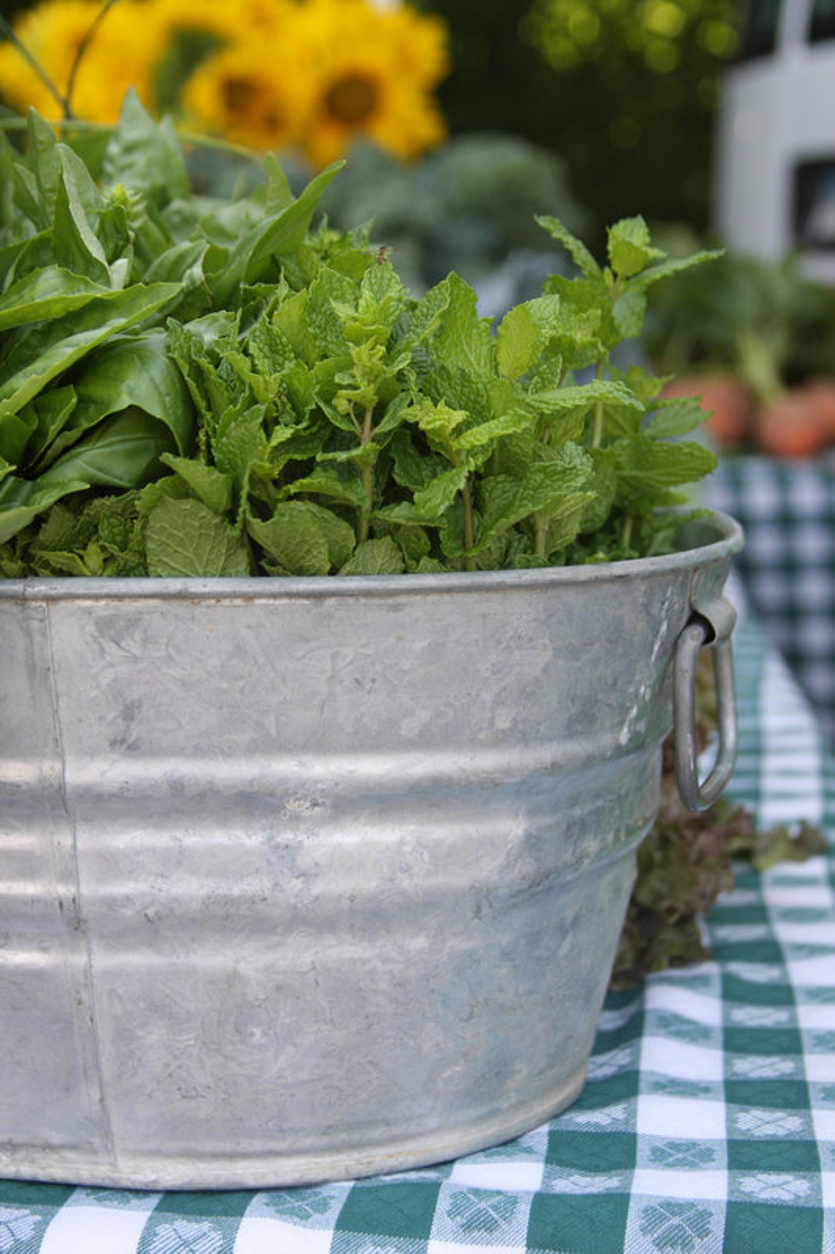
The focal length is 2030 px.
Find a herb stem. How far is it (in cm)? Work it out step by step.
Pixel: (367, 480)
Edges: (362, 543), (368, 409)
Size in the image = sqrt((368 - 362)^2 + (543 - 409)^2) = 134 px
Real size: about 5.2 cm
Distance = focal length * real size / size in the image = 2030 * 5.2 / 134 = 78.8 cm
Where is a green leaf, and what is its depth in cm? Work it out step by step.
Pixel: (270, 240)
Edges: (213, 298), (343, 162)
Size in the image = sqrt((343 - 213)^2 + (298 - 162)^2) = 188 px
Real size: about 7.8 cm
Distance = focal length * real size / size in the image = 2030 * 7.8 / 188 = 84.2 cm
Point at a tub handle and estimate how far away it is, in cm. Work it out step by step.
Pixel: (688, 715)
Edges: (699, 615), (702, 809)
Size in the image = sqrt((702 - 699)^2 + (809 - 615)^2) = 194 px
Real size: about 8.1 cm
Distance = focal length * real size / size in the image = 2030 * 8.1 / 194 = 84.8 cm
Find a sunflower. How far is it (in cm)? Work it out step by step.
Pixel: (246, 97)
Edges: (188, 80), (306, 115)
Size in the image = sqrt((306 - 188)^2 + (115 - 80)^2) = 123 px
Real size: about 10.6 cm
Distance = focal length * real size / size in the image = 2030 * 10.6 / 123 = 174.9 cm
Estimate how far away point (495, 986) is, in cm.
83.0
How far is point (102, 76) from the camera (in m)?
1.750
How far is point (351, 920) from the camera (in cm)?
80.6
